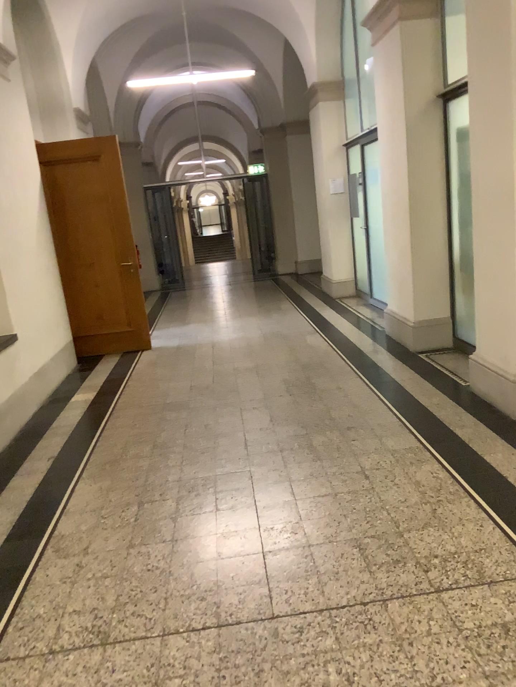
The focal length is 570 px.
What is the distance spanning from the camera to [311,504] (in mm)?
2789

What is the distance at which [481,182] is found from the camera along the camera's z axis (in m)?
3.59

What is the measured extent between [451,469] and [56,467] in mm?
2341

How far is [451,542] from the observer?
7.79ft

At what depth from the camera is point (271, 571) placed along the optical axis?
7.61 ft

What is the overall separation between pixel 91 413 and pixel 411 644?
320 cm

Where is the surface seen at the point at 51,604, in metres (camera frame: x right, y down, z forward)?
(-0.83, 1.05, 2.28)

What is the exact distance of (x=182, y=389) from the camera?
4871mm

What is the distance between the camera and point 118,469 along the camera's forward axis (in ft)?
11.2

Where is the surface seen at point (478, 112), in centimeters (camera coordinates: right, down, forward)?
(134, -140, 348)

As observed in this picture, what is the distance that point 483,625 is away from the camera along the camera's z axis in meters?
1.92

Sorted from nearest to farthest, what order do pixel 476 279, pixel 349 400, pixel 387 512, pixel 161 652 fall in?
pixel 161 652, pixel 387 512, pixel 476 279, pixel 349 400

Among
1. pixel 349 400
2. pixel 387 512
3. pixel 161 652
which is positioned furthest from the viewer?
pixel 349 400

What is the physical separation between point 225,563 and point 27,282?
3.34 meters

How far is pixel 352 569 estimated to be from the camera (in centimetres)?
227

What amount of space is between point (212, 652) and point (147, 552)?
704mm

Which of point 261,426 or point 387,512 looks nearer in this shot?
point 387,512

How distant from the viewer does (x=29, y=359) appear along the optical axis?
4.68 meters

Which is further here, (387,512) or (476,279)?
(476,279)

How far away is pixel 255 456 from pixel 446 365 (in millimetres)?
1994

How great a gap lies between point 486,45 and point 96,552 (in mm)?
3442

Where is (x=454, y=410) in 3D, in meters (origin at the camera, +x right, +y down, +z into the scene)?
(1.28, 0.45, 3.76)

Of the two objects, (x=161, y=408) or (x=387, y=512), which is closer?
(x=387, y=512)
